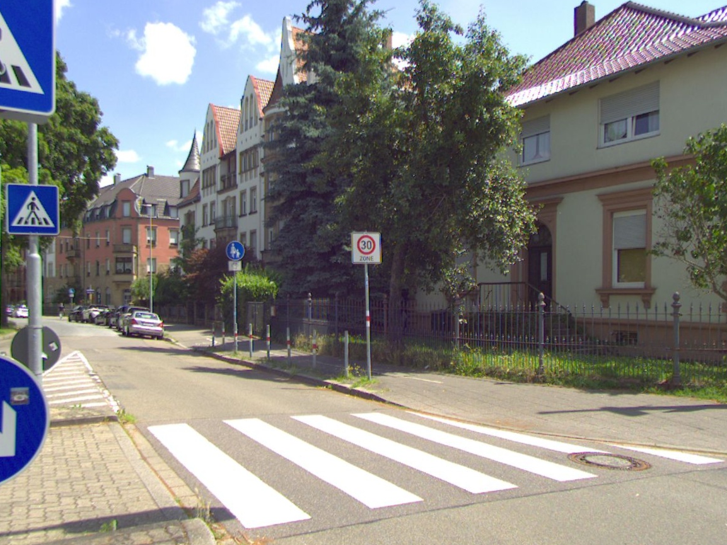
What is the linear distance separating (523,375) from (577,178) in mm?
8274

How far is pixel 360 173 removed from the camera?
1592 centimetres

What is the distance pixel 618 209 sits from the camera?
17890 mm

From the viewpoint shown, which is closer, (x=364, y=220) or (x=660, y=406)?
(x=660, y=406)

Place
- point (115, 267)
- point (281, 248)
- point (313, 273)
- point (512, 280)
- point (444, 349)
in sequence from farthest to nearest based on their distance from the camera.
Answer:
1. point (115, 267)
2. point (281, 248)
3. point (313, 273)
4. point (512, 280)
5. point (444, 349)

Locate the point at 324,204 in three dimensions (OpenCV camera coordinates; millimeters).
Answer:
(-1451, -2368, 22732)

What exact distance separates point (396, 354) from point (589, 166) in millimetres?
7848

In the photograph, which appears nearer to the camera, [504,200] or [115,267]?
[504,200]

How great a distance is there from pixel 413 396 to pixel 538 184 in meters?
11.1

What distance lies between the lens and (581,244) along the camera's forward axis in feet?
61.0

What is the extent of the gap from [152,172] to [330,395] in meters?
73.5

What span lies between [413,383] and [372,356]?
4316mm

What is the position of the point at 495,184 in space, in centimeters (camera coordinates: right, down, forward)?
(303, -195, 1502)

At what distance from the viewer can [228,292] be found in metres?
31.9

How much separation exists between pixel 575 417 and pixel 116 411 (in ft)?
21.1

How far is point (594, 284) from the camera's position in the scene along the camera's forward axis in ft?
59.8

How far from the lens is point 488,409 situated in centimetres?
979

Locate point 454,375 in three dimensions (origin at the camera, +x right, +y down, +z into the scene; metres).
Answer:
(1.85, 2.04, 13.03)

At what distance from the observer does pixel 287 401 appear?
991 centimetres

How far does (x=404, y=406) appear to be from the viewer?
10.0m

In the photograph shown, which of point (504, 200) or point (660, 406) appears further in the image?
point (504, 200)

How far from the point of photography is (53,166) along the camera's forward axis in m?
31.8

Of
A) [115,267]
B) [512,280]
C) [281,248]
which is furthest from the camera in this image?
[115,267]
